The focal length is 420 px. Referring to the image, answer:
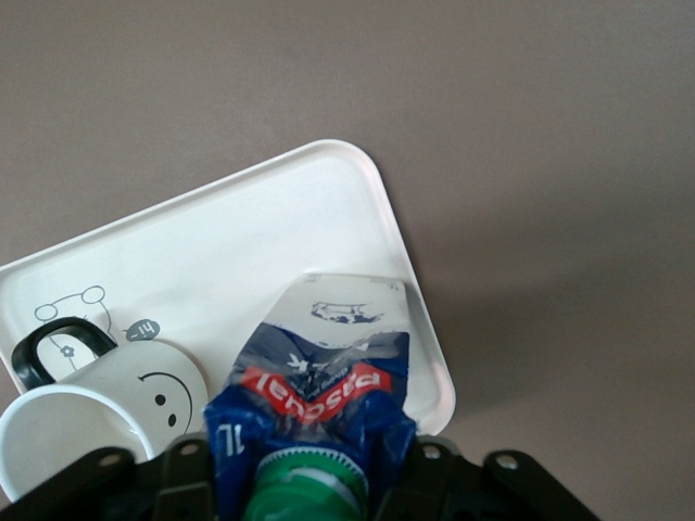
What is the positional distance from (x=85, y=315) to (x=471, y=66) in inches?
12.53

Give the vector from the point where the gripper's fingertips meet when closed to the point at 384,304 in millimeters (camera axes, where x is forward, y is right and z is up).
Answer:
(65, 30, 37)

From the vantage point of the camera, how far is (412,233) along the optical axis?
0.929ft

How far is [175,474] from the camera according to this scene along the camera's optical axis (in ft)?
0.34

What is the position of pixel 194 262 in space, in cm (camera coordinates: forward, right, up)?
(29.2, -10.8, 0.0)

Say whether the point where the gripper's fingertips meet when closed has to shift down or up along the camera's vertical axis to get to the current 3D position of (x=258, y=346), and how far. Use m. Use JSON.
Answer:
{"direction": "up", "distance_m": 0.032}

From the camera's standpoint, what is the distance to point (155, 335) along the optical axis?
0.994ft

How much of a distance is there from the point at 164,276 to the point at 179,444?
0.20 m

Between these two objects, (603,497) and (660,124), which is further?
(603,497)

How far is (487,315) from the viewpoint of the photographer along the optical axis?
0.29 meters

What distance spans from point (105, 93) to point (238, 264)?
0.14 m

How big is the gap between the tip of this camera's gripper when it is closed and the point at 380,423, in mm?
63

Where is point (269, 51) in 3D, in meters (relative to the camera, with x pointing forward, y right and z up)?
(0.270, -0.052, 0.136)

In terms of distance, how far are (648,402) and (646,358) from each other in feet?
0.11

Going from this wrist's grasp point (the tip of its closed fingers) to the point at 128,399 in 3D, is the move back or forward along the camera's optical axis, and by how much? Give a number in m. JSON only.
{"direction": "forward", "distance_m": 0.062}

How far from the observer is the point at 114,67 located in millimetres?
278

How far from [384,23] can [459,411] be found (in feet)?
0.88

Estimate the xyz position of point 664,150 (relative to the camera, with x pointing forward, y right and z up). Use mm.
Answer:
(263, 199, 71)

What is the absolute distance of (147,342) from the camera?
0.973ft

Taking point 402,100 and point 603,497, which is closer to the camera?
point 402,100

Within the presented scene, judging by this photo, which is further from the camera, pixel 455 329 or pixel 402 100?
pixel 455 329

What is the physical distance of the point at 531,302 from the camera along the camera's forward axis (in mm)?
285

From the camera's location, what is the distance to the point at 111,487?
97 mm

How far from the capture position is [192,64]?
0.900 feet

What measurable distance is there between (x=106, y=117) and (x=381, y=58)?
0.19m
